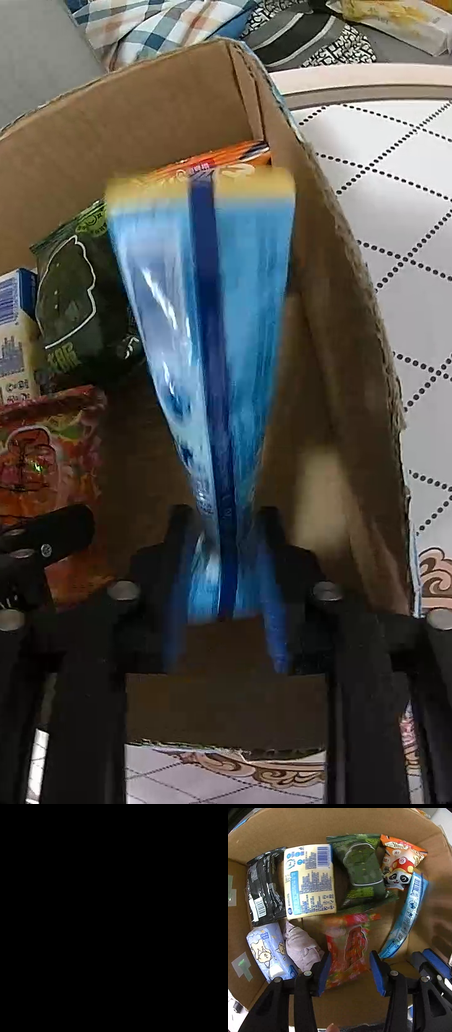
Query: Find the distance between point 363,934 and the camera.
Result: 0.135 m
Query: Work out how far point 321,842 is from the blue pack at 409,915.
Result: 0.169 m
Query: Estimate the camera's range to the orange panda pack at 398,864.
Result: 0.112 m
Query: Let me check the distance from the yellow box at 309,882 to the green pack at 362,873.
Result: 0.059 m
